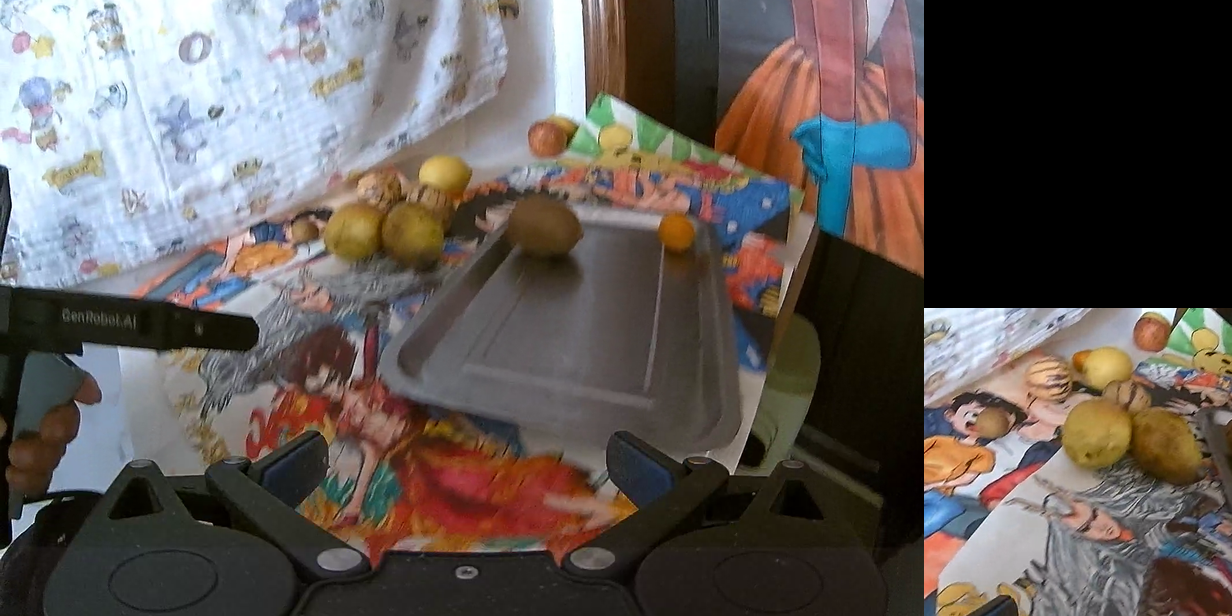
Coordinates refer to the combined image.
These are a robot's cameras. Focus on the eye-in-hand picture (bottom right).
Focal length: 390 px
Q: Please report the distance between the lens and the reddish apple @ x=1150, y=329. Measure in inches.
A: 24.7in.
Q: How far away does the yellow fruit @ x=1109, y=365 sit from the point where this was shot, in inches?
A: 17.1in.
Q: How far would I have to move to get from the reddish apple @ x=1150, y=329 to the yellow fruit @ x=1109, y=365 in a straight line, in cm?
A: 24.2cm.
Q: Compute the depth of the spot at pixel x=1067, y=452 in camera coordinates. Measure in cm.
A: 29.4cm.
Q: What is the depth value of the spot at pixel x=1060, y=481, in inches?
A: 11.4in.
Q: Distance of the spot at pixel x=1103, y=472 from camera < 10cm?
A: No.
